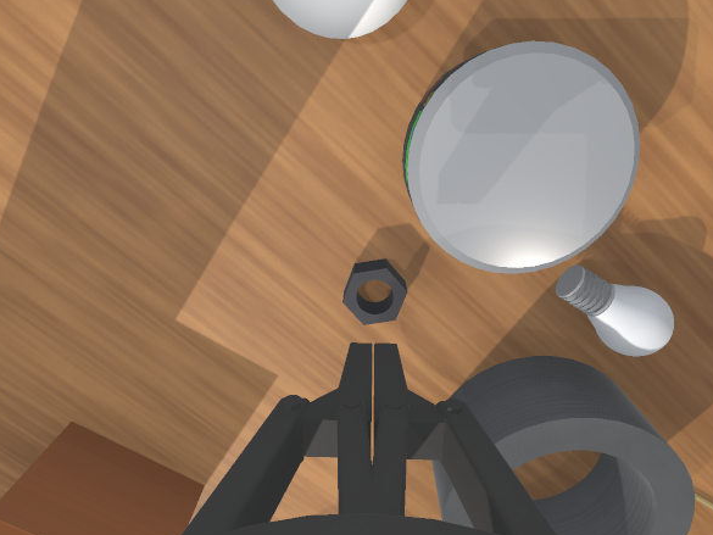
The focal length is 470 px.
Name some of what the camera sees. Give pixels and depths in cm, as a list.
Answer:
- nut (379, 307): 22.2 cm
- can (521, 156): 17.0 cm
- block (90, 501): 22.8 cm
- bulb (619, 311): 20.0 cm

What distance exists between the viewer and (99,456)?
0.248 metres

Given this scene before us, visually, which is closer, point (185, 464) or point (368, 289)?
point (368, 289)

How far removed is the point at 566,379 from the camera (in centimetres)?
21.7

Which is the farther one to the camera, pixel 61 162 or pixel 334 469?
pixel 334 469

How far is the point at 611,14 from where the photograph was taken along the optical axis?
7.25 inches

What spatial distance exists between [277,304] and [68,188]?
0.350 feet

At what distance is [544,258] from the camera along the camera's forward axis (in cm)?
18.3

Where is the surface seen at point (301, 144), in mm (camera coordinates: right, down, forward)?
(-24, -53, 204)

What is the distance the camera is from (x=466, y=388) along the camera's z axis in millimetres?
238

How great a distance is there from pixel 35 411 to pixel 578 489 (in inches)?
11.60

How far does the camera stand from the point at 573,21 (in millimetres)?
185

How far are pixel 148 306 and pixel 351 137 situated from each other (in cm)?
12.8

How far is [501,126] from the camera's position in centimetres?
16.6

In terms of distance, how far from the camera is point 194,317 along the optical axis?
0.234 m

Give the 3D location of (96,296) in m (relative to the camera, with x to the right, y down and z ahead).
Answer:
(-0.126, 0.014, 0.231)

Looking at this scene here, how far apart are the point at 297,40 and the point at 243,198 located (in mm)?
70

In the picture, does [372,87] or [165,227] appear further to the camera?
[165,227]
